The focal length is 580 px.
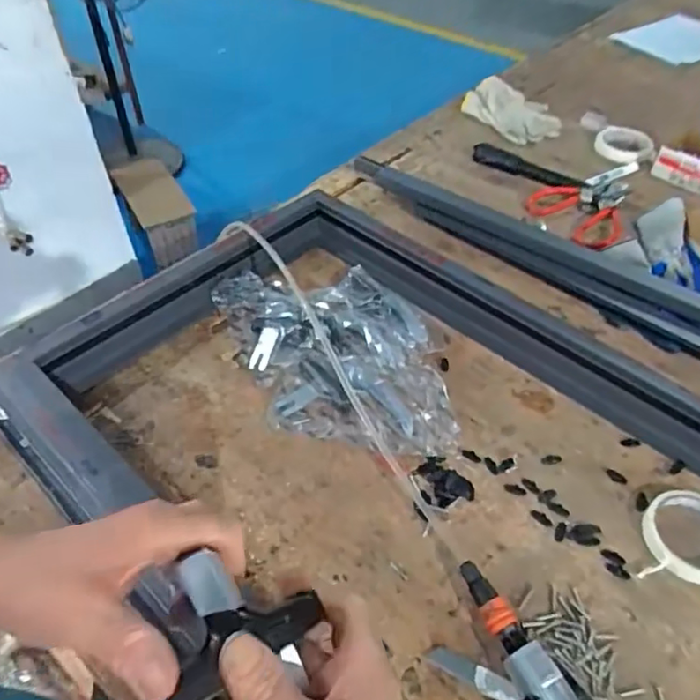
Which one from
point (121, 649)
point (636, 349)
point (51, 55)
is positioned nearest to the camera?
point (121, 649)

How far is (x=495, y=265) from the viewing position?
874 mm

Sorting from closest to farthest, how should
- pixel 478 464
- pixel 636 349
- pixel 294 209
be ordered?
pixel 478 464 → pixel 636 349 → pixel 294 209

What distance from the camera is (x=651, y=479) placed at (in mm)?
624

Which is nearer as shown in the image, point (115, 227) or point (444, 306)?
point (444, 306)

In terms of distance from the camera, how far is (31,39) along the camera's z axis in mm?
1358

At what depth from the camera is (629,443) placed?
2.146ft

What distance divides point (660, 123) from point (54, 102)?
4.727 ft

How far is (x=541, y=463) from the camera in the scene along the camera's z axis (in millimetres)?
638

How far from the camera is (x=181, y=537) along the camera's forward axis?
305 millimetres

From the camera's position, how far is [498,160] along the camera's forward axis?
1022 millimetres

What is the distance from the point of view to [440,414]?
2.184 ft

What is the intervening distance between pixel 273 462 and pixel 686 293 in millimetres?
582

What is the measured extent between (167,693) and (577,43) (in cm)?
153.6

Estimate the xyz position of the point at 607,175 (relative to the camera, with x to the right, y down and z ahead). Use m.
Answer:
(0.446, -0.301, 1.000)

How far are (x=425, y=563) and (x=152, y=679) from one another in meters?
0.358

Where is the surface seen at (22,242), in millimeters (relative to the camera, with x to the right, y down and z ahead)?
(-851, -278, 1503)

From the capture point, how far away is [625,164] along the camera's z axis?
3.389 ft

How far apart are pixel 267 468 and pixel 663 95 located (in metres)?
1.200

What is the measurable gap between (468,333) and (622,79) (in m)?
0.878

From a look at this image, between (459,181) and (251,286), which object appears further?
(459,181)

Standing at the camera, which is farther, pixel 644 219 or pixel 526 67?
pixel 526 67

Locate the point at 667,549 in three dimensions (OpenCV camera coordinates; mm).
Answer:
(315, 198, 573)
